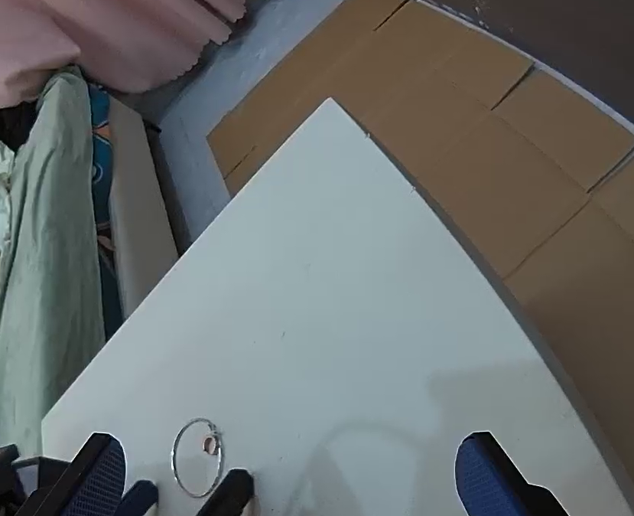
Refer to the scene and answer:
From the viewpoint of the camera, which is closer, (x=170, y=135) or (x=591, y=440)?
(x=591, y=440)

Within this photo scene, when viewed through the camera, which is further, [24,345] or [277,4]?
[277,4]

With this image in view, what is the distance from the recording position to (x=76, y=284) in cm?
66.8

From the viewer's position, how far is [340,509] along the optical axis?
0.632 ft

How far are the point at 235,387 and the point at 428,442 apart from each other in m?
0.128

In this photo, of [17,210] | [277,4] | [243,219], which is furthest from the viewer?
[277,4]

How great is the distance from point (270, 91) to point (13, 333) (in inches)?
35.92

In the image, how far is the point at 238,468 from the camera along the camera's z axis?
24.1 centimetres

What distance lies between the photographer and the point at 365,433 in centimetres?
20.1

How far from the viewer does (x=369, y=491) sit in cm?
18.8

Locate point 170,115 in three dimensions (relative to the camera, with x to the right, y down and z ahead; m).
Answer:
(-0.524, -0.528, 1.612)

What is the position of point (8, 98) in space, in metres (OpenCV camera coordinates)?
(-0.911, -0.513, 1.143)

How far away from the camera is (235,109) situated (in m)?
1.317

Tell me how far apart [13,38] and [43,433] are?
1.310m

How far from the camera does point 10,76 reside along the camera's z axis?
3.705 ft

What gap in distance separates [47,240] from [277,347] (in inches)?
24.11

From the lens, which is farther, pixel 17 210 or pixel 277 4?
pixel 277 4

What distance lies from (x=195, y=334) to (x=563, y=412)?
0.775 feet

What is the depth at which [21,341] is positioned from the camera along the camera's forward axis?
0.571 meters

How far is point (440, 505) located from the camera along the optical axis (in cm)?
16.5

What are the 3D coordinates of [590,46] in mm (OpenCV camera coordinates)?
(385, -308, 537)

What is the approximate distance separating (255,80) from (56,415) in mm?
1139

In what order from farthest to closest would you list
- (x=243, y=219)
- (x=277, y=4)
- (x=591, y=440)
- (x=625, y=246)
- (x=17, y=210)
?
(x=277, y=4)
(x=17, y=210)
(x=625, y=246)
(x=243, y=219)
(x=591, y=440)
